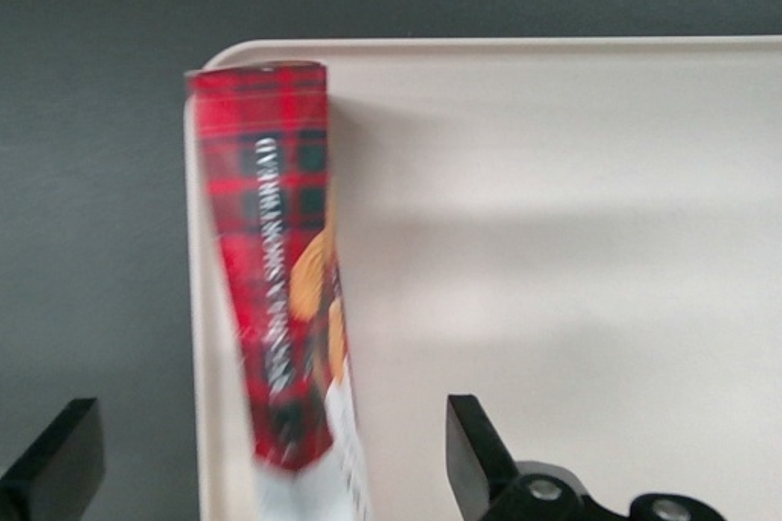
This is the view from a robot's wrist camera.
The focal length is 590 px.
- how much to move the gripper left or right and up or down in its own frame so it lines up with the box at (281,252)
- 0.2 cm to the right / 3.5 cm up.
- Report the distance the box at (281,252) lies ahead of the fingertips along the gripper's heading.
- 3.4 cm.
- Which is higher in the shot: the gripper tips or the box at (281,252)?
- The box at (281,252).
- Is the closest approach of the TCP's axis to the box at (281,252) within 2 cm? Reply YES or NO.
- NO.
